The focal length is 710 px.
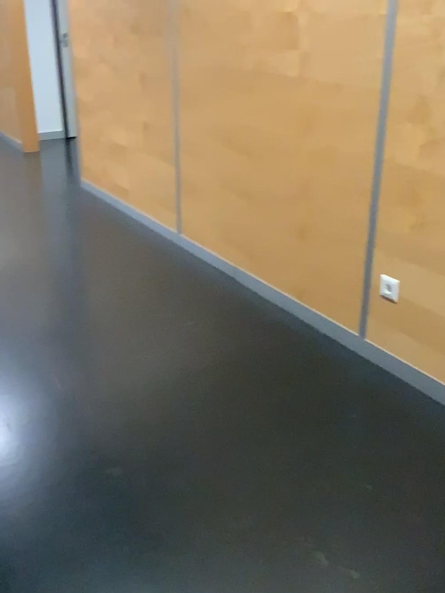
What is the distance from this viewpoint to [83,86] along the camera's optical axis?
4.92 meters

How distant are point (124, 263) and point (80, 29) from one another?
1.87m

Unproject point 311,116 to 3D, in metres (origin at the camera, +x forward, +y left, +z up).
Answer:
(2.93, -0.37, 0.74)

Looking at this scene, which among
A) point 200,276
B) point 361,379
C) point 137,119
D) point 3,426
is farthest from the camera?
point 137,119

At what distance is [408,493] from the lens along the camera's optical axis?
7.14 feet

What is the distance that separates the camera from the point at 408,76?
2.43 meters

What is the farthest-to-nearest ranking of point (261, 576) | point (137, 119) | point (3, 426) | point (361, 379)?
point (137, 119)
point (361, 379)
point (3, 426)
point (261, 576)

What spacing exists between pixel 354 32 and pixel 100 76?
8.19 feet

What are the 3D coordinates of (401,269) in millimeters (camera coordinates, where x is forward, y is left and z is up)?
(2668, -666, 100)

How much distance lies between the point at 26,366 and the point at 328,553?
4.96ft

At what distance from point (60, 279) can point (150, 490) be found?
1.86 m

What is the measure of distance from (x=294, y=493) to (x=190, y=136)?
2.24 m

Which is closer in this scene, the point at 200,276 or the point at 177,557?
the point at 177,557

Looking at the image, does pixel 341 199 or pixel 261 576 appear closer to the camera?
pixel 261 576

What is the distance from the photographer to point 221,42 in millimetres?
3368

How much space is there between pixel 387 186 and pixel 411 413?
0.83 metres

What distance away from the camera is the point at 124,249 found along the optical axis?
423cm

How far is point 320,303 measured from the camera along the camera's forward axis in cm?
316

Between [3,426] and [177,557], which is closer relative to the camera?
[177,557]

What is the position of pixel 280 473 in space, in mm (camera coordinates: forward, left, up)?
(2264, -186, -563)

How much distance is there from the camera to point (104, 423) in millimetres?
2516

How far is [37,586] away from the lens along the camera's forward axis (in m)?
1.81

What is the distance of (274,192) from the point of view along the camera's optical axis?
3275 mm
